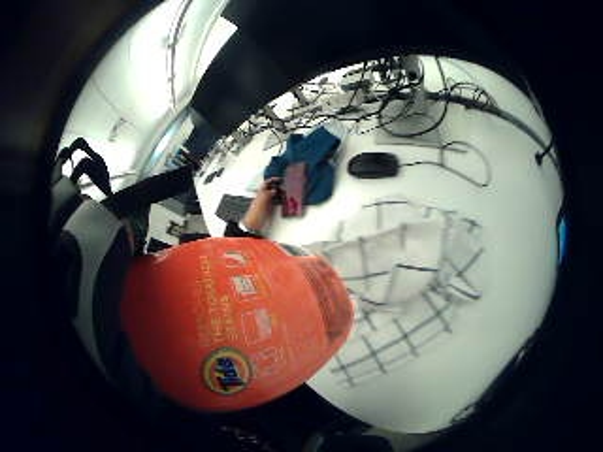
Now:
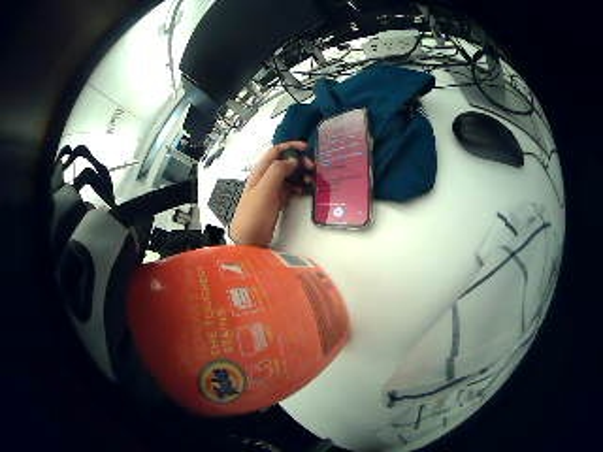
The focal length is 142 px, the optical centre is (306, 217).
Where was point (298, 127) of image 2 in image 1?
[276, 169]
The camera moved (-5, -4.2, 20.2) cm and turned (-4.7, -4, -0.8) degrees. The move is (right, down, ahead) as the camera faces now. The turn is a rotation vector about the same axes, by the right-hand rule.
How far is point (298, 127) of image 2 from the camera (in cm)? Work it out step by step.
Same point in image 1: (276, 169)
Lens distortion: too large to triangulate
Depth ~ 20.6 cm
